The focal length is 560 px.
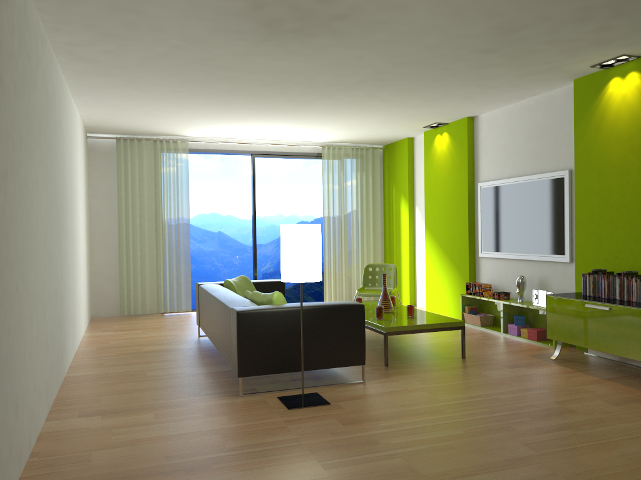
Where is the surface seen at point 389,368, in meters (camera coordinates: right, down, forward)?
(0.60, 1.11, 4.79)

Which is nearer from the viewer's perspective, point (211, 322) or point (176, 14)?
point (176, 14)

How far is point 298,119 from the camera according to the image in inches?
281

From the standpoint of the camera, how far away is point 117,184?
7979 millimetres

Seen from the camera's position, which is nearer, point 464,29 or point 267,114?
point 464,29

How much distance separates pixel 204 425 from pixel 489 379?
2262 millimetres

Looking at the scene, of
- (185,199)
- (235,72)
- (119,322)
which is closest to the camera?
(235,72)

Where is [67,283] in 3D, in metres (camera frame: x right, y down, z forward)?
(-2.28, 0.39, 4.99)

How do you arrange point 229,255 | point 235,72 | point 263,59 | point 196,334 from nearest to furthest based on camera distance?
point 263,59, point 235,72, point 196,334, point 229,255

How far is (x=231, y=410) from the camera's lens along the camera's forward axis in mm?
3706

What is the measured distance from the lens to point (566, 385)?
13.7ft

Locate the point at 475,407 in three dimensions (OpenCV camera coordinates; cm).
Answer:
(103, 112, 371)

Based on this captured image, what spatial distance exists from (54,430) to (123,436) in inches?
18.9

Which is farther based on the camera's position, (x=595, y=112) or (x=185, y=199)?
(x=185, y=199)

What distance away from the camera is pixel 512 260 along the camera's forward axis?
6.47 metres

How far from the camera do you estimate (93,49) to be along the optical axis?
4321mm

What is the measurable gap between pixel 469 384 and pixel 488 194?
3216 mm

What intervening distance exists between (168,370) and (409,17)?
3439 millimetres

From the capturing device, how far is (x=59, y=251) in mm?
4452

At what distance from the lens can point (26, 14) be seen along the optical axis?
3.19 metres

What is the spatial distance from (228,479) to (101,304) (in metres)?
6.00

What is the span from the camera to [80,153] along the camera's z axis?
21.9 feet

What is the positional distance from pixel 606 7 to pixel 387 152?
569 centimetres
